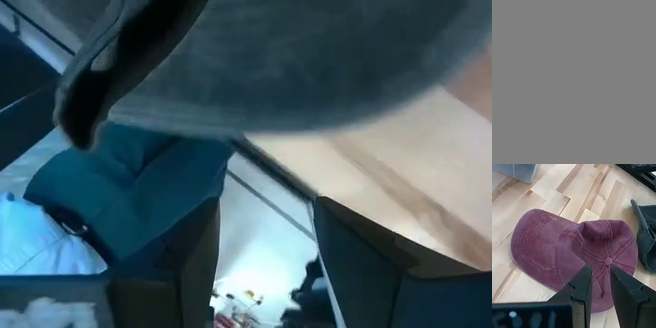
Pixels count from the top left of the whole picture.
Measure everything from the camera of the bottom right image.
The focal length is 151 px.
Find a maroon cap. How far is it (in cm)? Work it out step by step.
Pixel: (574, 254)
Opposite edges: (552, 288), (591, 220)
Apparent size = sqrt((591 - 552)^2 + (288 - 220)^2) = 78 px
Actual size ≈ 14.7 cm
Distance = focal length * actual size / apparent size = 151 * 14.7 / 78 = 28.5 cm
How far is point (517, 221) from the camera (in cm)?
31.0
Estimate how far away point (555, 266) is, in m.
0.27
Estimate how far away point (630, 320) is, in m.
0.07
